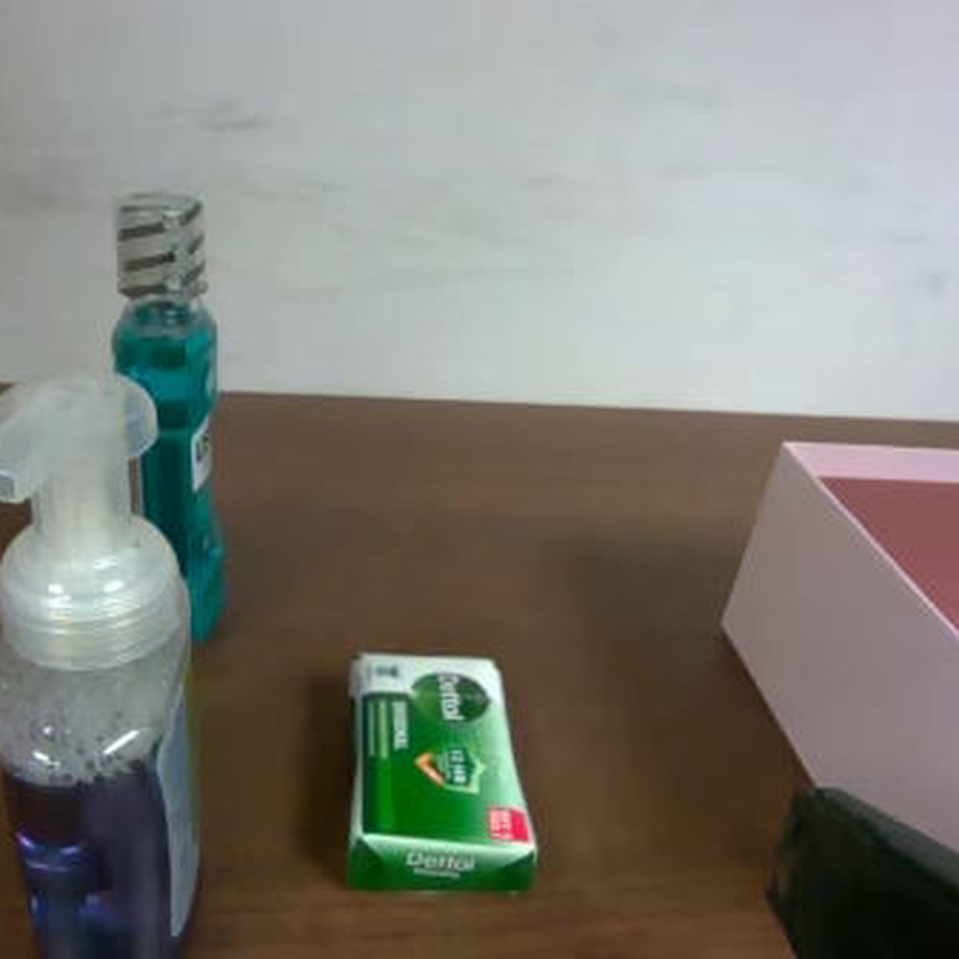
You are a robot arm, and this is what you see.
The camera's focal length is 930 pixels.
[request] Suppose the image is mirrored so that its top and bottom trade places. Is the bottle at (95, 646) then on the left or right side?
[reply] left
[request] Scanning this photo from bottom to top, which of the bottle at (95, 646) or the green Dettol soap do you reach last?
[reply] the bottle
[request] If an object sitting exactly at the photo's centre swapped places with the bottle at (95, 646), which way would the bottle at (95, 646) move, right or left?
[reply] right
